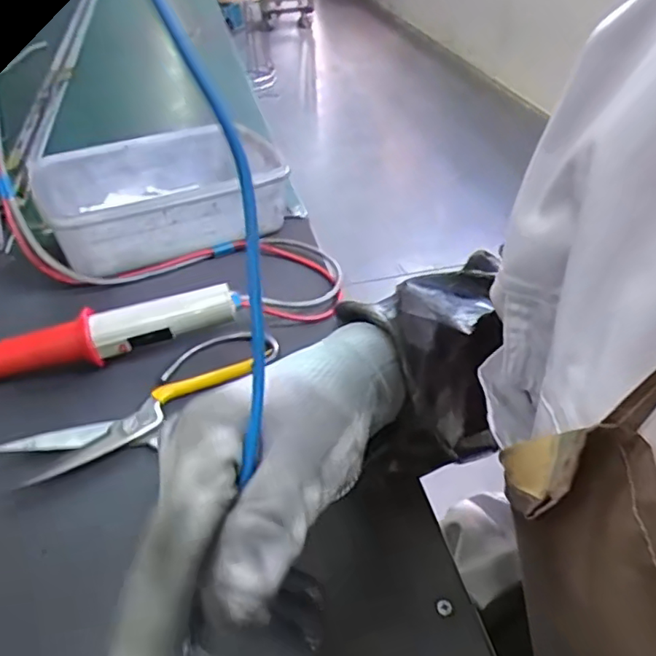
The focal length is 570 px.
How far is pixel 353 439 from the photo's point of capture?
0.219 meters

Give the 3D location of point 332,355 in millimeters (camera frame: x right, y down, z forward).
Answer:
(2, 12, 246)

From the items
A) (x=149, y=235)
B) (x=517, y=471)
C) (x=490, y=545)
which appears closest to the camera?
(x=517, y=471)

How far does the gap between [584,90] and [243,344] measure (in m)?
0.298

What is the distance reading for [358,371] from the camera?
0.803 ft

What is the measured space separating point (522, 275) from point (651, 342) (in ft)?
0.286

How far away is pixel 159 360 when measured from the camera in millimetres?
425

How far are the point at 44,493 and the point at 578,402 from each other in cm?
30.6

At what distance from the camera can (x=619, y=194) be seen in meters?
0.203

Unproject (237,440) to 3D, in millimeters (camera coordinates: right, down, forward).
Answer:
(-31, 39, 196)

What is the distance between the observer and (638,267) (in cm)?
19.7

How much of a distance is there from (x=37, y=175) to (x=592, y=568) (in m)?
0.573

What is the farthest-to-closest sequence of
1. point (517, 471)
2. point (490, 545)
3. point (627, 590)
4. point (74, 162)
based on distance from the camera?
point (74, 162) > point (490, 545) > point (517, 471) > point (627, 590)

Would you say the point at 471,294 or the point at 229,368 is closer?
the point at 471,294

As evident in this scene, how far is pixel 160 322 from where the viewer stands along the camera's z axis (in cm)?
42.8

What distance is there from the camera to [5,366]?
16.19 inches

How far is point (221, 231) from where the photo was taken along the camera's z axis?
543 mm

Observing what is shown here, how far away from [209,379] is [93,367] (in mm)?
91

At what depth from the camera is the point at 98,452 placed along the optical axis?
0.366m

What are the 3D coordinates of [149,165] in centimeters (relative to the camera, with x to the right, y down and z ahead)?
(-19.5, -17.7, 62.0)

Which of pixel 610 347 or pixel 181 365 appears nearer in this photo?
pixel 610 347

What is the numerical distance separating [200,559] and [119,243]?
1.246ft

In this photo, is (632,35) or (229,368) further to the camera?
(229,368)
